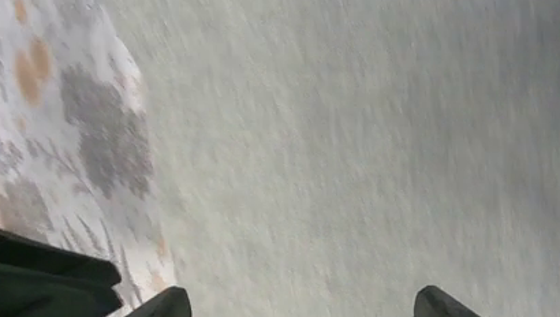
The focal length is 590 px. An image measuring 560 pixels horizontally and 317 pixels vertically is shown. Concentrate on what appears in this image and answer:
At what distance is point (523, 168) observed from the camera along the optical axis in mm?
177

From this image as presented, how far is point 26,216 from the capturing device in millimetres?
561

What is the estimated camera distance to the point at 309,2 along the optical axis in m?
0.23

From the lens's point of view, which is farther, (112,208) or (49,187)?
(49,187)

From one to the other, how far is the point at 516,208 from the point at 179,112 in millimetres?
187

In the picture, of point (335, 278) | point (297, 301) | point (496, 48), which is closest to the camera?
point (496, 48)

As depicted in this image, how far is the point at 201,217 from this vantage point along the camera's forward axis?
322mm

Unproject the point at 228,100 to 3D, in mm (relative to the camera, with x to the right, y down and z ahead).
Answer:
(-23, -26, 280)

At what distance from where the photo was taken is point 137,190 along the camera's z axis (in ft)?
1.23

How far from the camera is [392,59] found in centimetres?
20.5

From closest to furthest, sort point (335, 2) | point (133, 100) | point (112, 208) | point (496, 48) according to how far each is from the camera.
point (496, 48) < point (335, 2) < point (133, 100) < point (112, 208)

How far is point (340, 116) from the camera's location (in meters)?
0.23

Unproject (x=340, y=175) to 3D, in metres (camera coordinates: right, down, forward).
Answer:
(0.024, 0.007, 0.235)

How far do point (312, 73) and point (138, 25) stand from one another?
0.424 feet

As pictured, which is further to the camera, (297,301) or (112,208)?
(112,208)

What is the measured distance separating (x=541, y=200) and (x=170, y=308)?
0.379 ft

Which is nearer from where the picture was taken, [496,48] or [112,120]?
[496,48]

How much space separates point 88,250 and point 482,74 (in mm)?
372

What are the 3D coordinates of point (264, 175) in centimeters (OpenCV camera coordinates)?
(-0.7, 0.8, 27.2)

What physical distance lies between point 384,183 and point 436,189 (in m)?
0.02

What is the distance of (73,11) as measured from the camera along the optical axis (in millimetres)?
376

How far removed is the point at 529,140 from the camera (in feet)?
0.57

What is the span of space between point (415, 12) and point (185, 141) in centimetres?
15.8
